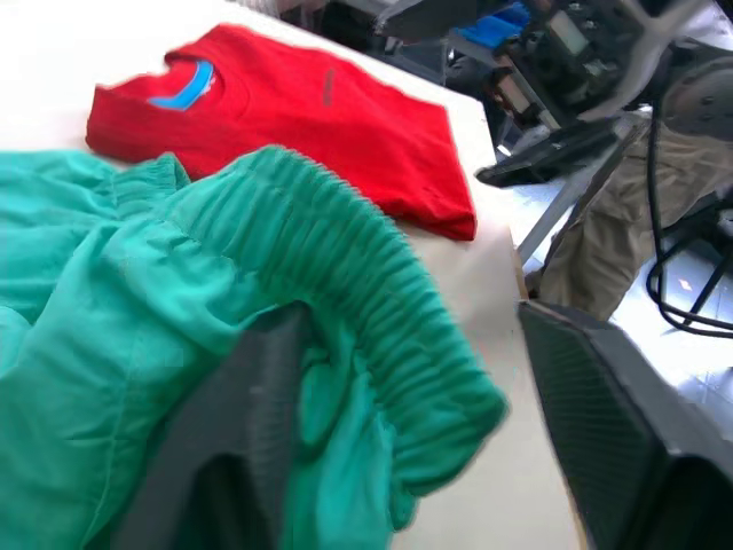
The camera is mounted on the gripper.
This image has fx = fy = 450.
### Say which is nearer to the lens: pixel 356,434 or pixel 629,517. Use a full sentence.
Comparing how far pixel 356,434 and pixel 629,517 are from the camera, the nearer is pixel 629,517.

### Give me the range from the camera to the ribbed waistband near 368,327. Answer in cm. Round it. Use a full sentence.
The ribbed waistband near 368,327 appears at a camera distance of 10cm.

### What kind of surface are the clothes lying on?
A white tabletop

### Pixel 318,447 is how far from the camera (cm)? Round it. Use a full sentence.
The distance from the camera to pixel 318,447 comes out to 9cm.

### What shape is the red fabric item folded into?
It is folded into a roughly rectangular shape.

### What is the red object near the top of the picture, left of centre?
A folded red shirt

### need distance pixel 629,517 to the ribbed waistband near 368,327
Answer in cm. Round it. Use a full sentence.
The segment joining pixel 629,517 and the ribbed waistband near 368,327 has a length of 6cm.

